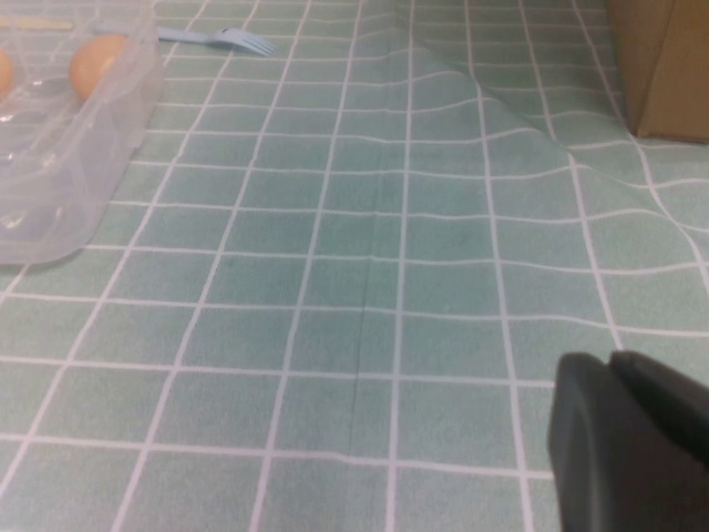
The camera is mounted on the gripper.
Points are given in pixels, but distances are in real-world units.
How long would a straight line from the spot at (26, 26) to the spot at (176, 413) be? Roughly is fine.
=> Approx. 394 millimetres
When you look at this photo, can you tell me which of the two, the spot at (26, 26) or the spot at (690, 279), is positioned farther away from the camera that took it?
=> The spot at (26, 26)
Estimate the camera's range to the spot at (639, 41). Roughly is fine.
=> Approx. 425 millimetres
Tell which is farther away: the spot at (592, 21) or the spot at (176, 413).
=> The spot at (592, 21)
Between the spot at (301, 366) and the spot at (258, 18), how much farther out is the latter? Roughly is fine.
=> Approx. 302 millimetres
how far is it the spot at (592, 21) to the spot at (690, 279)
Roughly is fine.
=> Approx. 314 millimetres
